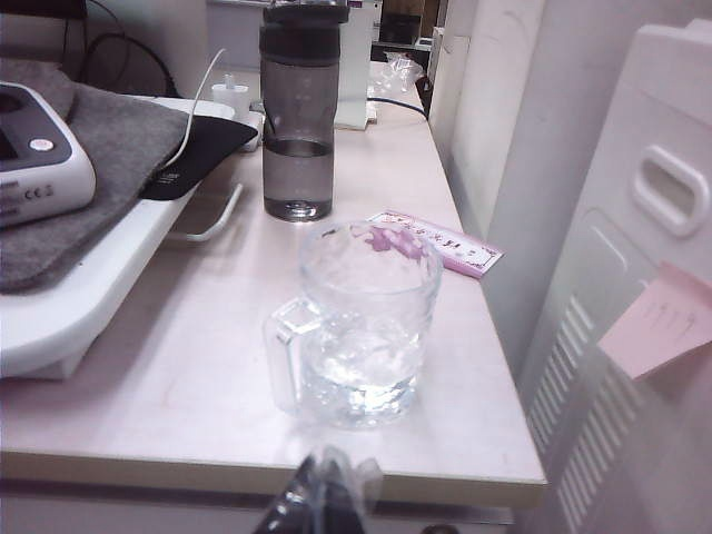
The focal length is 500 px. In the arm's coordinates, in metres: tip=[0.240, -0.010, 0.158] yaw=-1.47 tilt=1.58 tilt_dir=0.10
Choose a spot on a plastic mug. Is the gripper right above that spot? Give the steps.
Plastic mug: pixel (358, 324)
Where the gripper would land: below the image
Offset right in the image ≈ 0.005 m
Offset up in the image ≈ 0.143 m
Image right, in the arm's axes = (cos(yaw), sin(yaw)) = (cos(-1.47), sin(-1.47)) = (0.101, -0.995)
Image up, in the arm's axes = (-sin(yaw), cos(yaw)) = (0.995, 0.101)
Move = offset right × image right + offset up × image up = 0.005 × (0.101, -0.995) + 0.143 × (0.995, 0.101) = (0.143, 0.009) m
Target = tip + move = (0.240, -0.010) + (0.143, 0.009) = (0.383, -0.001) m
Length of the move = √(0.143² + 0.009²) = 0.143 m
Lined up (within 0.02 m)? 0.143 ≥ 0.02, so no
